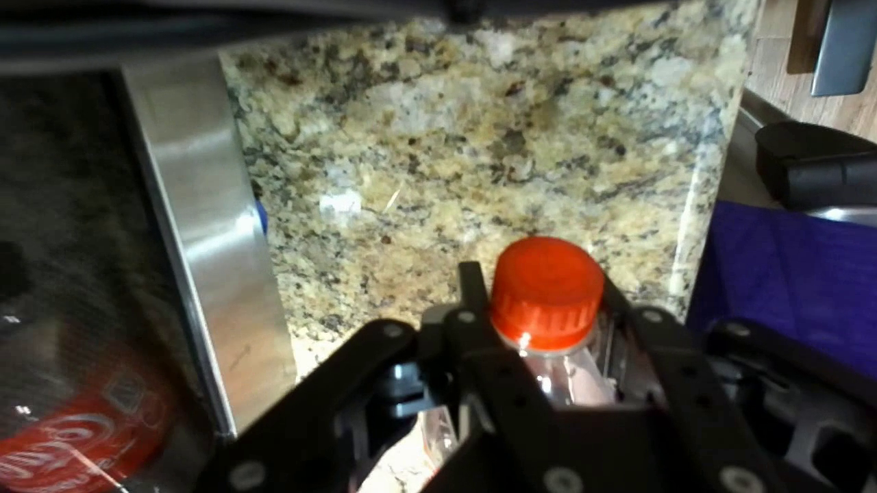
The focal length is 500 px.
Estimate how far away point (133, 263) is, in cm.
25.3
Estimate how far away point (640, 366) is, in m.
0.11
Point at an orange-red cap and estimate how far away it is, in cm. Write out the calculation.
Position in the image: (546, 295)
Edge pixels: (493, 285), (599, 303)
Apparent size = √((599 − 493)² + (303 − 285)²) = 108 px
Actual size ≈ 2.9 cm
Depth = focal length × actual size / apparent size = 500 × 2.9 / 108 = 13.4 cm
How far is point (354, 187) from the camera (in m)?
0.22
